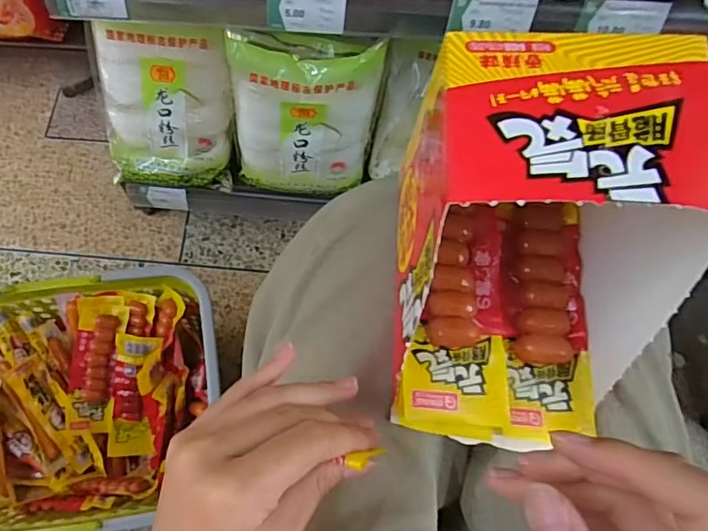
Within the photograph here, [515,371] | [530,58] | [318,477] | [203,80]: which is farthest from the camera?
[203,80]

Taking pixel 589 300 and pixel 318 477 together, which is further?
pixel 589 300

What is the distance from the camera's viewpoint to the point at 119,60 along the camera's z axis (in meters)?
0.574

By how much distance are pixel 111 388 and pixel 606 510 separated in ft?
1.928

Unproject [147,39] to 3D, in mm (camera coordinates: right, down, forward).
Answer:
(-234, -255, 550)

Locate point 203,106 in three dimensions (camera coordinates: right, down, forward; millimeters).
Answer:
(-191, -201, 625)

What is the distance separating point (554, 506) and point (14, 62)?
114.5 centimetres

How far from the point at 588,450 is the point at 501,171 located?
10.8 cm

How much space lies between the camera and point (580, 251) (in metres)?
0.351

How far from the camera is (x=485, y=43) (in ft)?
0.803

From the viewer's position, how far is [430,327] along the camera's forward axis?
1.034 feet

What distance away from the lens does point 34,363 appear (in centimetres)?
61.3

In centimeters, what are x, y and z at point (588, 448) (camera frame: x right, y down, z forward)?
(7.6, 6.1, 18.8)

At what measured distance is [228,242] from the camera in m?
0.871

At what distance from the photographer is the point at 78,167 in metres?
0.880

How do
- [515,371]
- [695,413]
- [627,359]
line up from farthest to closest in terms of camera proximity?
[695,413], [515,371], [627,359]

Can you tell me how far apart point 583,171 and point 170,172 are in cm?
57.3

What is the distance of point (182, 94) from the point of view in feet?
1.992

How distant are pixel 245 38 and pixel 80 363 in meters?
0.439

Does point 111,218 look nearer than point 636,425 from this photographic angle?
No

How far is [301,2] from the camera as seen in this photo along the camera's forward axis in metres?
0.470

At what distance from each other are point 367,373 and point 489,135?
17.3 centimetres
